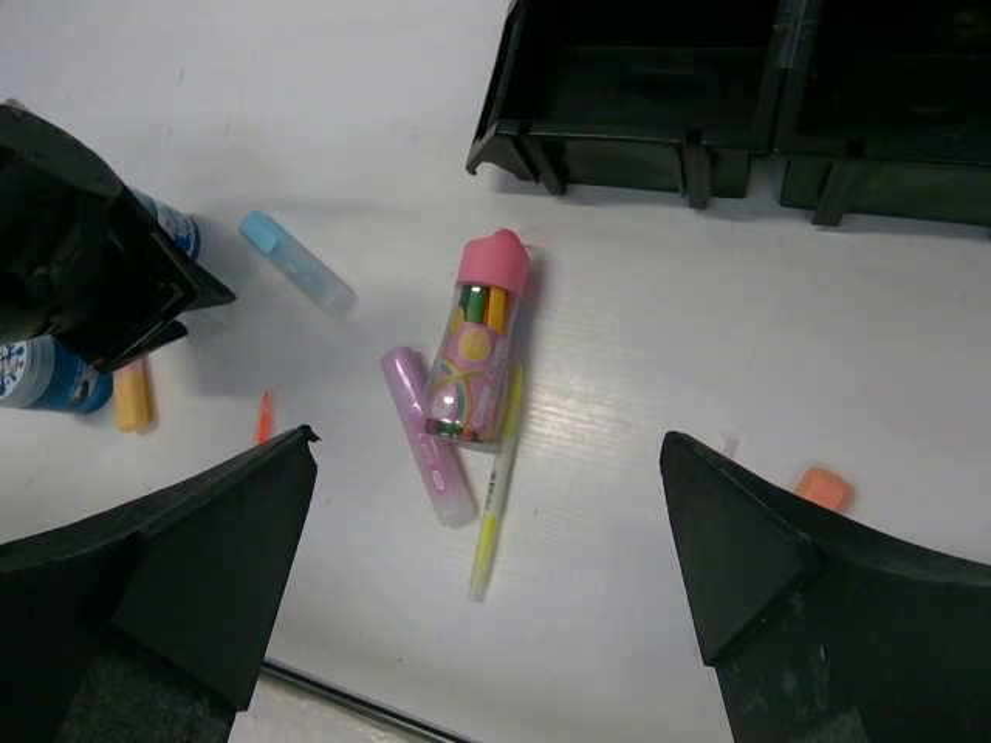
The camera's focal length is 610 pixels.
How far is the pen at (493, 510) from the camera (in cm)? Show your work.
Physical size ≈ 14.1 cm
Edge pixels: (475, 599), (523, 370)
Size in the image = √((523 − 475)² + (599 − 370)²) = 234 px
Distance from the camera = focal length × physical size ÷ size in the image = 610 × 14.1 ÷ 234 = 36.8 cm
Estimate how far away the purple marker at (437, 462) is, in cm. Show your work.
Physical size ≈ 12.0 cm
Edge pixels: (395, 348), (461, 525)
Size in the image = √((461 − 395)² + (525 − 348)²) = 189 px
Distance from the camera = focal length × physical size ÷ size in the image = 610 × 12.0 ÷ 189 = 38.7 cm
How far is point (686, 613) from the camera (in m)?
0.327
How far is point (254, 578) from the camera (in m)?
0.116
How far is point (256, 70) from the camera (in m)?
0.506
